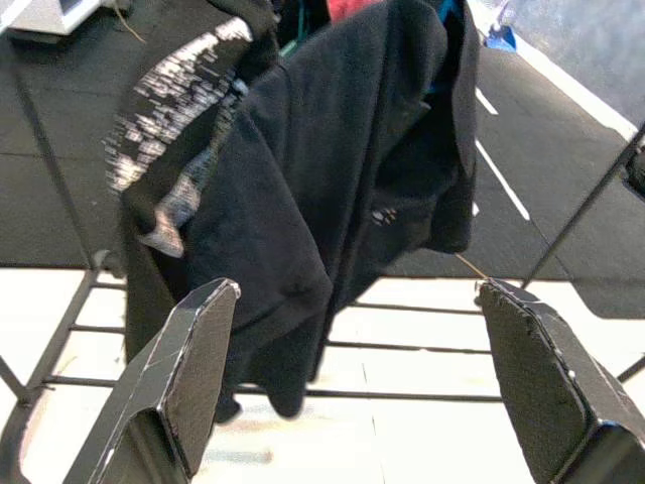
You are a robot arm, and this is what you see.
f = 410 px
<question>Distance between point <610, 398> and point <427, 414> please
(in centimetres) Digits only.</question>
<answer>93.9</answer>
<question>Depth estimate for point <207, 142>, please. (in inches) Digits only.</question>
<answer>12.9</answer>
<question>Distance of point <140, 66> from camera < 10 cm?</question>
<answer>nope</answer>
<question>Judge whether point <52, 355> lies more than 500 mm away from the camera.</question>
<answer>yep</answer>
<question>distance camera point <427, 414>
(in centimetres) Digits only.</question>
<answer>91.7</answer>
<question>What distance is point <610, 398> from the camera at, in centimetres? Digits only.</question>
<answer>6.8</answer>
